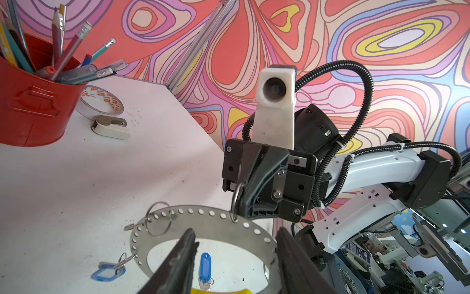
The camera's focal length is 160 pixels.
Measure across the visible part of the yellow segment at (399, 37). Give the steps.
Physical size ≈ 7.9 cm
Edge pixels: (396, 28), (404, 51)
Apparent size = √((404 − 396)² + (51 − 28)²) = 24 px
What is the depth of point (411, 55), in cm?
56.0
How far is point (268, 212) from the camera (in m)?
0.16
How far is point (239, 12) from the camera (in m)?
0.69
